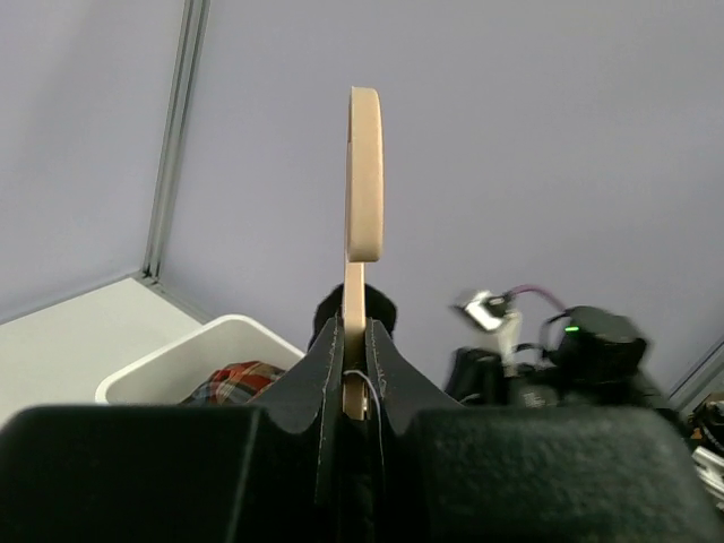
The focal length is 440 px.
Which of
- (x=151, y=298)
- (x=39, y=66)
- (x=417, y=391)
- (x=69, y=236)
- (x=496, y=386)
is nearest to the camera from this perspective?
(x=417, y=391)

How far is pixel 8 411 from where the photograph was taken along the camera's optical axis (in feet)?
2.074

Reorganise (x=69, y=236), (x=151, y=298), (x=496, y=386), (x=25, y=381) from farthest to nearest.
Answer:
(x=151, y=298), (x=69, y=236), (x=25, y=381), (x=496, y=386)

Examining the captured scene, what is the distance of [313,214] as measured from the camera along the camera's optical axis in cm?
83.4

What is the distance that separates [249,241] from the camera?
36.15 inches

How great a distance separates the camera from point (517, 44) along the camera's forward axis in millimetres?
616

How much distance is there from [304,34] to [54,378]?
0.696 metres

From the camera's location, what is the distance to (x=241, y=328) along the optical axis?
73.0cm

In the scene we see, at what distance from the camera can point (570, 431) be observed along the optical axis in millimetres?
33

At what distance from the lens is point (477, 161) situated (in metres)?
0.684

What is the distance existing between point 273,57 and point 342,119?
0.170 meters

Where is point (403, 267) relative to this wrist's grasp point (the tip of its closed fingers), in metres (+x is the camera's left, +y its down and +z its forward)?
(-0.073, -0.034, 0.643)

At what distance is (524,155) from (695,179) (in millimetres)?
221

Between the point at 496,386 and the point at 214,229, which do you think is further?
the point at 214,229

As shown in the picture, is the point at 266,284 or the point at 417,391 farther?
the point at 266,284

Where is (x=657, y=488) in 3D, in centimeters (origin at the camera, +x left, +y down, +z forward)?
(-2.1, 1.5, 3.1)

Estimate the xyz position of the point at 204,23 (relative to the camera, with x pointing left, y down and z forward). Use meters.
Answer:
(0.294, -0.466, 0.805)

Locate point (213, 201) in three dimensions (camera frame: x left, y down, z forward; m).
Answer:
(0.316, -0.155, 0.923)

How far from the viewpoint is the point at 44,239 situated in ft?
2.536

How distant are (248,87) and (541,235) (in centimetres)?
57.9

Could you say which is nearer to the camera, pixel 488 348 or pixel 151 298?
pixel 488 348

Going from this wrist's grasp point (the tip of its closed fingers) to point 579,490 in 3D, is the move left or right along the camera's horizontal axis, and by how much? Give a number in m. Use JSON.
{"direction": "right", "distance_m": 0.017}

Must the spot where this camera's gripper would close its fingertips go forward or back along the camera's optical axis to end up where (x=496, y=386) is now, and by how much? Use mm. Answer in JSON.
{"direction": "forward", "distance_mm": 251}

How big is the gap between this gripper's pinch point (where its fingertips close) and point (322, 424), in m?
0.073

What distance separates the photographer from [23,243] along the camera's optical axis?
0.740m

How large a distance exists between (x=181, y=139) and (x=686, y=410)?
102.2cm

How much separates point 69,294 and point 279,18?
66.3cm
